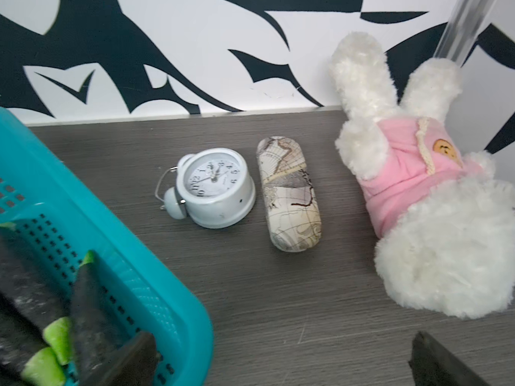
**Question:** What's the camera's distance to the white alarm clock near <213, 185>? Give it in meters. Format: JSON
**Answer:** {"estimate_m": 0.292}

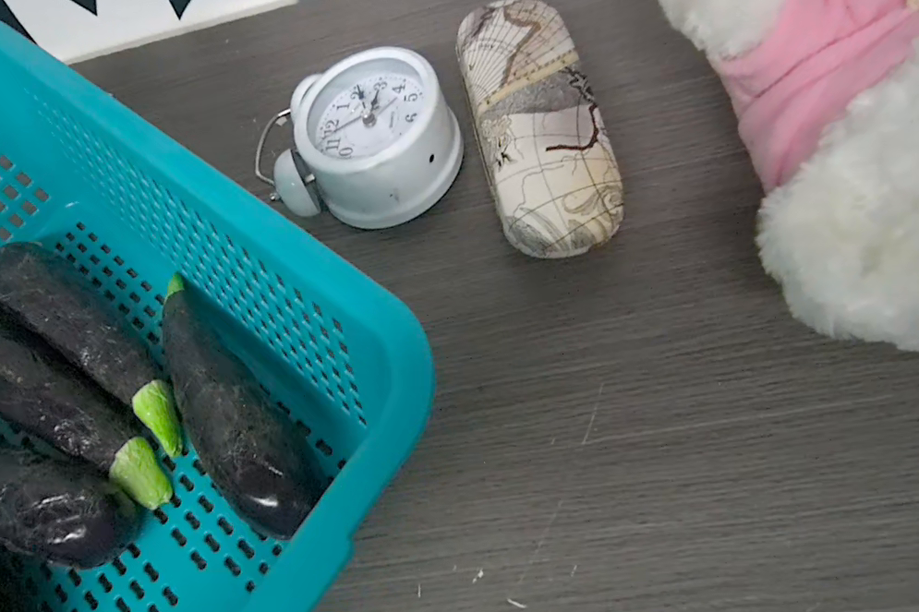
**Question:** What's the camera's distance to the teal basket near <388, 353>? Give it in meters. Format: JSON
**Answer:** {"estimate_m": 0.200}

